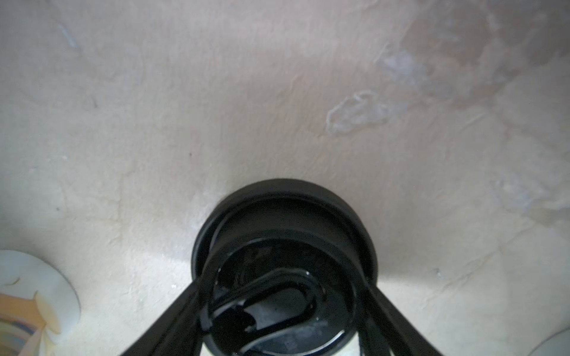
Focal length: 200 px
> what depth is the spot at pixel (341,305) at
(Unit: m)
I'd estimate 0.084m.
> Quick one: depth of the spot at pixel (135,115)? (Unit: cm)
It's about 8.6cm away.
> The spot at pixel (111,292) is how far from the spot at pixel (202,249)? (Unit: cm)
Estimated: 7.0cm.
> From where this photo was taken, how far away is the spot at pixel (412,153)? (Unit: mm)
Somewhere near 85mm.
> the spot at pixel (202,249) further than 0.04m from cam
Yes.
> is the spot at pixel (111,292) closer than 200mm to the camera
Yes.
